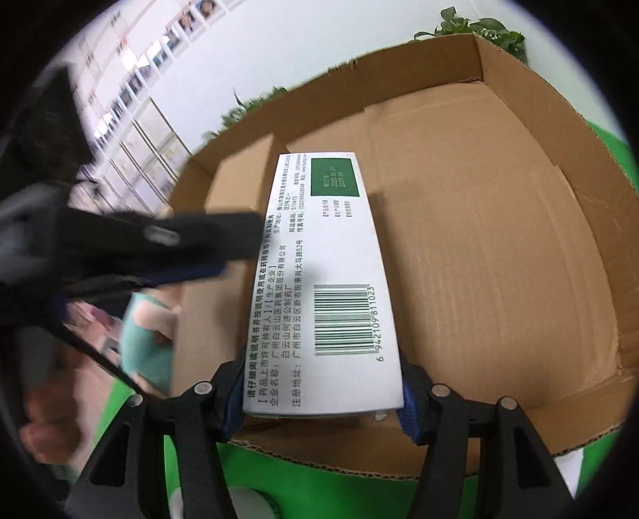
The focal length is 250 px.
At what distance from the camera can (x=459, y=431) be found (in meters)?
0.054

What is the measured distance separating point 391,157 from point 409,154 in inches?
0.80

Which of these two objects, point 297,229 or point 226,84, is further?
point 226,84

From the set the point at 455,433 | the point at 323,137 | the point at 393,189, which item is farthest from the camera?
the point at 323,137

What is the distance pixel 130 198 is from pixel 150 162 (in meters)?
0.543

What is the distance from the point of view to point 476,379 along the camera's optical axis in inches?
5.11

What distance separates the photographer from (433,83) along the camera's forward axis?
0.802 feet

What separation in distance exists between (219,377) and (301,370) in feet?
0.110

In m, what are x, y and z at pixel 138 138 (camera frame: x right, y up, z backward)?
(-1.347, 1.010, -1.247)

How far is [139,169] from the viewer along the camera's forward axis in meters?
1.452

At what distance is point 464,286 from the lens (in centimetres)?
16.0

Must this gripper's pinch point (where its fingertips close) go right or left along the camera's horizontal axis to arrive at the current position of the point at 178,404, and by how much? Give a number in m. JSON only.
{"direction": "left", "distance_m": 0.050}

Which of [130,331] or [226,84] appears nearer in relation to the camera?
[130,331]

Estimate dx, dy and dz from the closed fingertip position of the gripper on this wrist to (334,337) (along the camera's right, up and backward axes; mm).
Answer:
(5, 10, 29)

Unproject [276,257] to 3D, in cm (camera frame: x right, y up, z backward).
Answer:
(-2.3, 0.9, -12.5)

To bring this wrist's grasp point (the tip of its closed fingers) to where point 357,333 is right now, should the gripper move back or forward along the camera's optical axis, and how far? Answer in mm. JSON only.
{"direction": "back", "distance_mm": 29}

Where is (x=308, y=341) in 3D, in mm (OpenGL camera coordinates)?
(-5, -27, -100)

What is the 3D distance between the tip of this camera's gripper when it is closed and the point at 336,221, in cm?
6.9

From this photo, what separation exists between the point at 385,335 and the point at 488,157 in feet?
0.698

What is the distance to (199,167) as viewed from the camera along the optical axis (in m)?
0.397

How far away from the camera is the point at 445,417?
0.061 m

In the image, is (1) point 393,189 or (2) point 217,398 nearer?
(2) point 217,398

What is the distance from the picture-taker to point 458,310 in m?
0.156

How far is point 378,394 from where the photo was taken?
0.085m

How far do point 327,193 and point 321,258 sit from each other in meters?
0.057

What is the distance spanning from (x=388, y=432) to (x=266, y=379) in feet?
0.311

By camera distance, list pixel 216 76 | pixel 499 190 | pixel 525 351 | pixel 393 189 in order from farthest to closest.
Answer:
1. pixel 216 76
2. pixel 393 189
3. pixel 499 190
4. pixel 525 351
